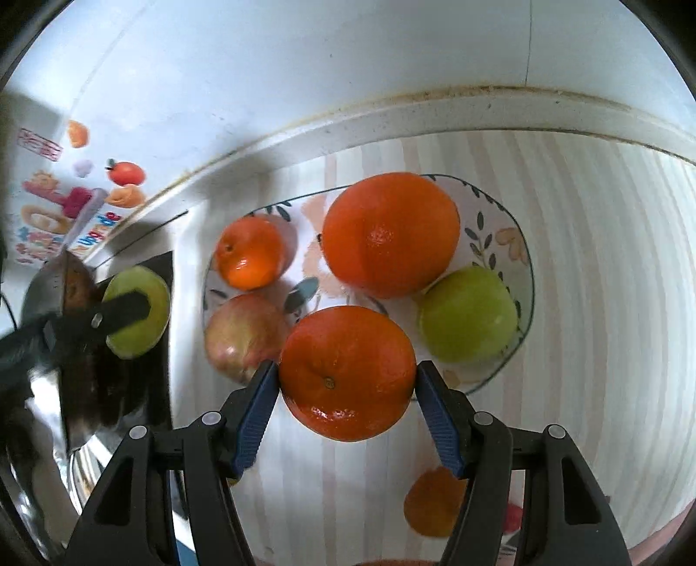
**Question:** How far back from the lens is the orange seen at (x=347, y=372)?
1. 97 millimetres
2. 158 millimetres
**Answer:** 1

**Question:** Compute the depth difference, the spot at (x=315, y=509) minus the plate seen at (x=524, y=279).
1. 11 millimetres
2. 44 millimetres
3. 22 millimetres
**Answer:** 2

**Question:** I need to know which is nearer the camera, the spot at (x=319, y=394) or the spot at (x=305, y=448).
1. the spot at (x=305, y=448)
2. the spot at (x=319, y=394)
**Answer:** 2

**Question:** Camera distance of the spot at (x=395, y=394)?
1. 140 millimetres
2. 99 millimetres
**Answer:** 2

**Question:** please estimate depth for the spot at (x=404, y=165)
1. 346 millimetres
2. 215 millimetres
3. 134 millimetres
4. 83 millimetres
**Answer:** 2

**Question:** What distance separates the orange seen at (x=347, y=372) from the plate seen at (x=524, y=279)?
1. 92 millimetres
2. 130 millimetres
3. 65 millimetres
**Answer:** 2

**Question:** For this image, determine the depth of the spot at (x=553, y=421).
1. 139 millimetres
2. 272 millimetres
**Answer:** 1

